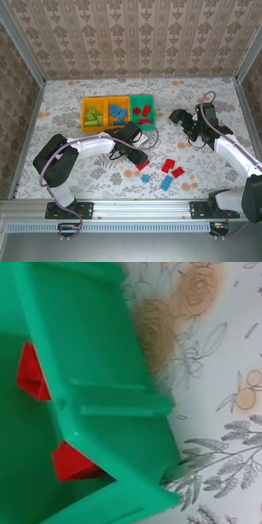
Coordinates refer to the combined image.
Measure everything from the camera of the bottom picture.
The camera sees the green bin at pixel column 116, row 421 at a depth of 23.8 cm.
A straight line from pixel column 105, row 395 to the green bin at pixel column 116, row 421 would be 1.4 cm long.
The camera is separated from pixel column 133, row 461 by 23.3 cm.
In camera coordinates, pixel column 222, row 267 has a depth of 25.6 cm.
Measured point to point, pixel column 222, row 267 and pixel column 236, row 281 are 1.2 cm apart.
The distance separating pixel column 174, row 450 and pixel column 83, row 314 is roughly 8.8 cm.
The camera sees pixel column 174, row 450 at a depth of 27.0 cm.
